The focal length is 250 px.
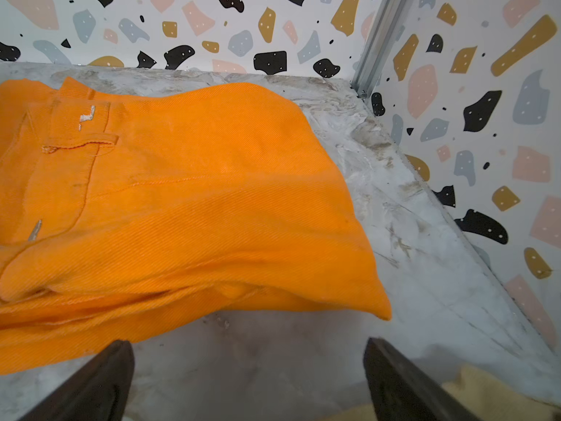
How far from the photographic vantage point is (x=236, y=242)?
123 millimetres

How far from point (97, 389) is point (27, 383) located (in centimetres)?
9.6

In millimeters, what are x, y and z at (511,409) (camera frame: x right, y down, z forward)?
(114, 93, 137)

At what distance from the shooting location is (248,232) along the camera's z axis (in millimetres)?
129

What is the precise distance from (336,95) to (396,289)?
0.280m

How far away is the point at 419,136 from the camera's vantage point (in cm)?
36.9

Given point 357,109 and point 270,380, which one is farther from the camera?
point 357,109

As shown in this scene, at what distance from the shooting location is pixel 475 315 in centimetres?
19.7

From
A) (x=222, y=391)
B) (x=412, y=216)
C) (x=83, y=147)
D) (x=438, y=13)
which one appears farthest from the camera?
(x=438, y=13)

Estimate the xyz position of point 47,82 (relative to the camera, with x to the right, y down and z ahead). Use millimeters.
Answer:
(-293, -151, 275)

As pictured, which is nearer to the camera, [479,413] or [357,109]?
[479,413]

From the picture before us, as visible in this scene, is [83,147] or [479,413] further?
[83,147]

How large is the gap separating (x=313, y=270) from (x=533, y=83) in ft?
0.901

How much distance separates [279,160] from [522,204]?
9.40 inches

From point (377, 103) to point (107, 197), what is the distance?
43.1 centimetres

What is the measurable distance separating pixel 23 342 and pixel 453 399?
0.164 meters

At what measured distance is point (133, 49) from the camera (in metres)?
0.347

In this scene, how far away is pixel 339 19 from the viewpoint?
1.267 feet

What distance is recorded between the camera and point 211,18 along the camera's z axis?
0.347 metres

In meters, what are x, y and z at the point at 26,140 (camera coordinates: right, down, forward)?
(-0.203, -0.052, 0.172)

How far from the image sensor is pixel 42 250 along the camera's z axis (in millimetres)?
96

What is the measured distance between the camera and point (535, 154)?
0.255 metres

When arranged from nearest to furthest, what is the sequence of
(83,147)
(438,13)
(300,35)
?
(83,147) → (438,13) → (300,35)
